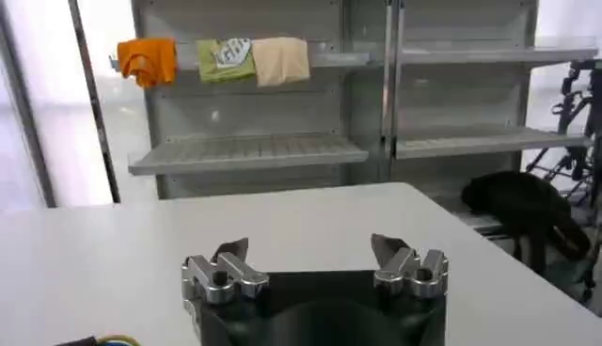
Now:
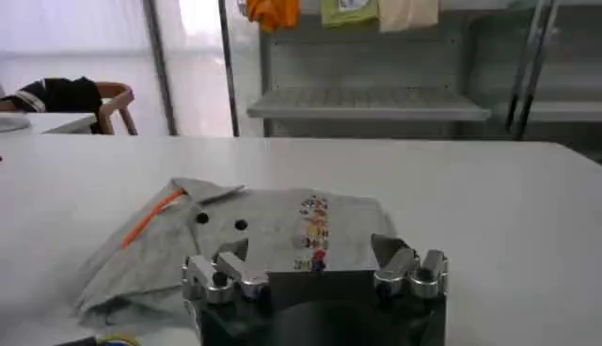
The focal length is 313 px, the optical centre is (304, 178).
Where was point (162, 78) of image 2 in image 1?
[31, 137]
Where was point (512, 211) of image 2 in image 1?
[354, 258]
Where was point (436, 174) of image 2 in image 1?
[296, 227]
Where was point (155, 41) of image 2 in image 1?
[20, 96]
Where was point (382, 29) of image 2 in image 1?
[260, 83]
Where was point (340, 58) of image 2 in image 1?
[231, 110]
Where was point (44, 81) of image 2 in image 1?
out of view
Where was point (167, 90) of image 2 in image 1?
[40, 150]
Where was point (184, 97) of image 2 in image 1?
[62, 156]
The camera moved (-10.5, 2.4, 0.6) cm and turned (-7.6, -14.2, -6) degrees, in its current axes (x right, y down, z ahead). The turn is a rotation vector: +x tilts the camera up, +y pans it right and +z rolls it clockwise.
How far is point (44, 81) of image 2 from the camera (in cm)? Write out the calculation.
Same point in image 1: out of view, so can't triangulate
Depth ≈ 166.2 cm
